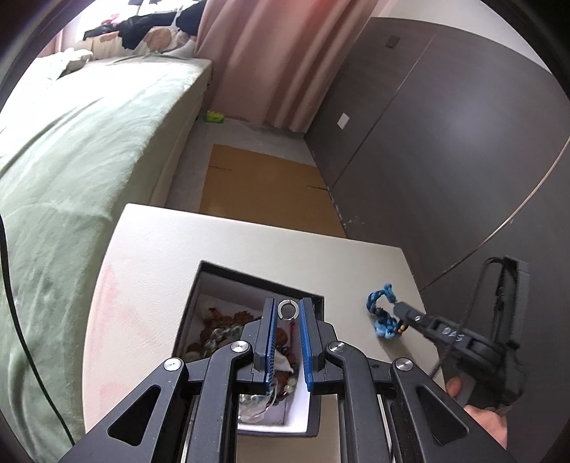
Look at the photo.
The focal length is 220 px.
### How far from the camera would you say the spot at (455,321) is? Report lengths in centimetres.
roughly 48.9cm

### How far from the camera would you say the spot at (151,84) is? Report lengths in centimetres.
roughly 46.4cm

### How far from the camera would you say the spot at (304,65) is? Report lengths in centimetres.
roughly 104.0cm

